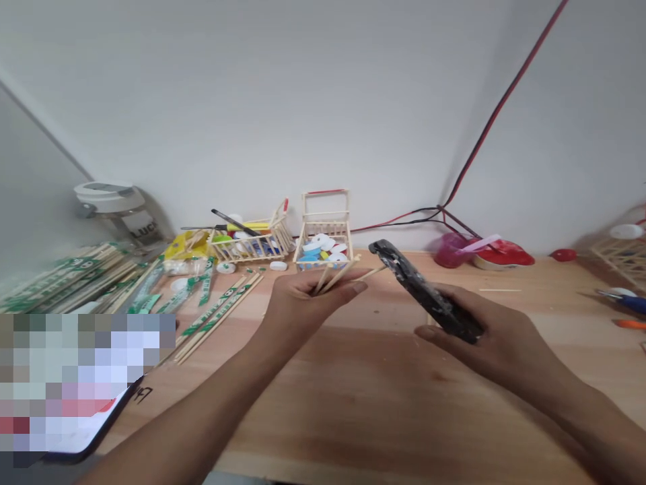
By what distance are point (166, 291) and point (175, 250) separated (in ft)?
0.334

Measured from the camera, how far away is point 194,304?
0.336 meters

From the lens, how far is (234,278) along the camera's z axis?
388mm

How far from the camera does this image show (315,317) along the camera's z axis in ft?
0.630

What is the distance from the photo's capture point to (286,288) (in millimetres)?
201

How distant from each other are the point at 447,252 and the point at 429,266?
51mm

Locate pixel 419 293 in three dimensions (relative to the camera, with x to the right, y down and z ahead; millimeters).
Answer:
(87, 61, 197)

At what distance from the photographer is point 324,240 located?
0.383 m

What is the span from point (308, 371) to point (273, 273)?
0.204 metres

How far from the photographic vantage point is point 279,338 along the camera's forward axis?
0.592ft

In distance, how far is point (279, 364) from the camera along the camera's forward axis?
0.597ft

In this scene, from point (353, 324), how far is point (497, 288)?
10.57 inches

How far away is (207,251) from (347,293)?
31.0 cm

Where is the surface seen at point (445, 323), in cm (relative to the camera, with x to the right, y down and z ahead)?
(10.9, 9.6, 19.7)

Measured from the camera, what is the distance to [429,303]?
0.647ft

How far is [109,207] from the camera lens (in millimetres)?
334

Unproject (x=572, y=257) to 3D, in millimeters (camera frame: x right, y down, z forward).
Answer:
(479, 38, 436)
